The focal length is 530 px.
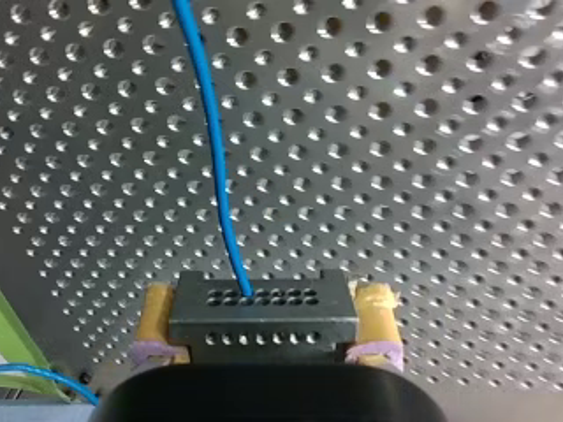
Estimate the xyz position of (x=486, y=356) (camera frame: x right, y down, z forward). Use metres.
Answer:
(0.133, 0.094, 0.347)

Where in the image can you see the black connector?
[263,308]

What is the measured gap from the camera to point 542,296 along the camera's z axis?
0.995ft

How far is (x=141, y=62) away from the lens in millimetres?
249

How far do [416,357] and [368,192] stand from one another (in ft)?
0.469

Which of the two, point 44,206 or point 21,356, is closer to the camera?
point 44,206

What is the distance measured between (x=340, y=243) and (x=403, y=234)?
0.116ft

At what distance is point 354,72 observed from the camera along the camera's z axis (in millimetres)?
236

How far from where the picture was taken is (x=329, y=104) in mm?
248

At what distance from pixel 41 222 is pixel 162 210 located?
0.282 ft

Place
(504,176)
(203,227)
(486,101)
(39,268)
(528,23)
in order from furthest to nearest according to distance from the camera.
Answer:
1. (39,268)
2. (203,227)
3. (504,176)
4. (486,101)
5. (528,23)

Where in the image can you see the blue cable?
(217, 148)

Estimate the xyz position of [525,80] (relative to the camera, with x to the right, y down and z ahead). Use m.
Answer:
(0.101, -0.054, 0.227)

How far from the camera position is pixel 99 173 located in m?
0.296

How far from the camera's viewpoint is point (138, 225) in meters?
0.319

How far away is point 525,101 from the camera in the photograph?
0.233m

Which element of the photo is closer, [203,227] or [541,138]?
[541,138]

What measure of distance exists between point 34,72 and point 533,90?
231 millimetres

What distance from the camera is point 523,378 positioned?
1.160 feet
